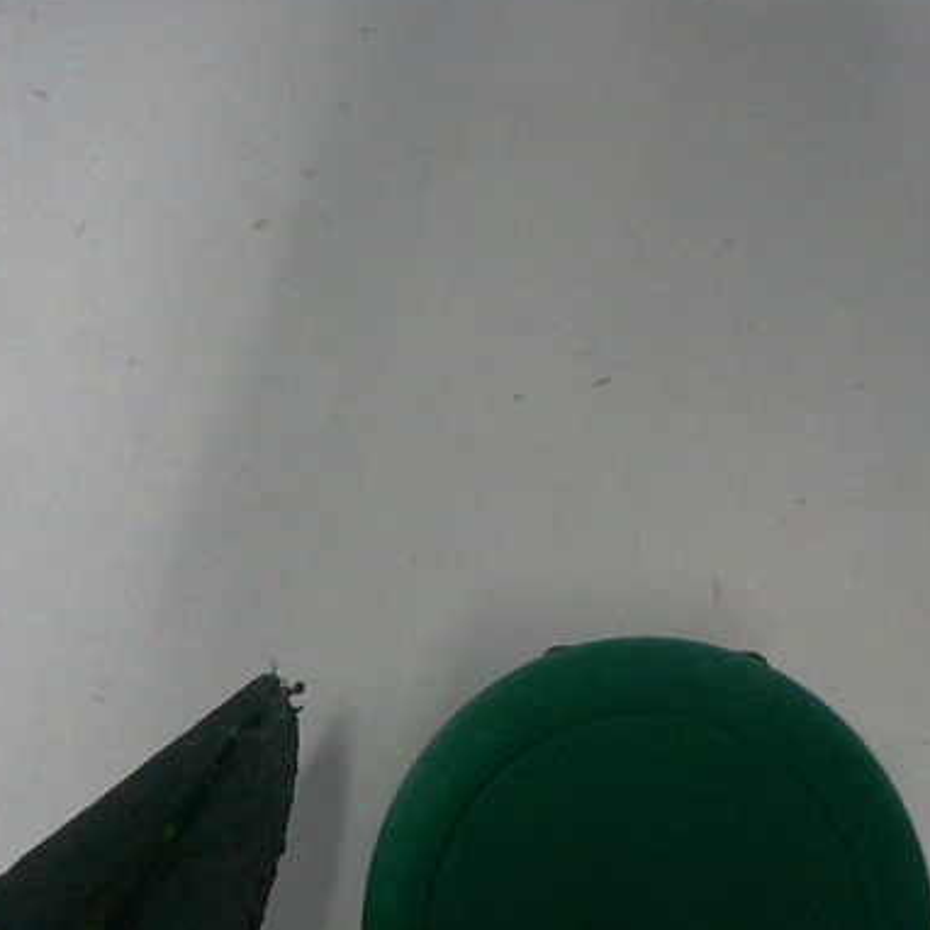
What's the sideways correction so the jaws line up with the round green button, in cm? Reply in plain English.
Centering the tool tip on the round green button calls for a sideways translation of 0.5 cm left.
